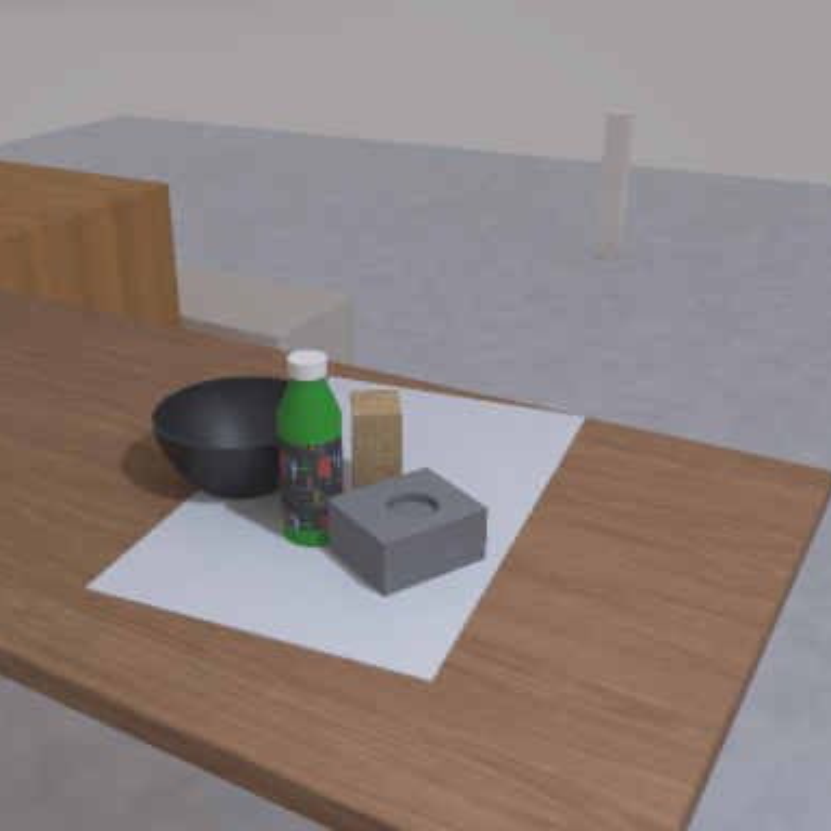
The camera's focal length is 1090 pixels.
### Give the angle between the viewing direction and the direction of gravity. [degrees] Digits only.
65

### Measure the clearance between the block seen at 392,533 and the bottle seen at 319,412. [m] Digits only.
0.005

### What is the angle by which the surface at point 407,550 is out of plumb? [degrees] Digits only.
0

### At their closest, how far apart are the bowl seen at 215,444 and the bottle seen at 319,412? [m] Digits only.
0.019

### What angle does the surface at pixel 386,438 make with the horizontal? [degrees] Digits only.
90

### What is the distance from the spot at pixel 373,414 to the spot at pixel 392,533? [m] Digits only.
0.114

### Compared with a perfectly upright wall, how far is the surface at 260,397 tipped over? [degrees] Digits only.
16

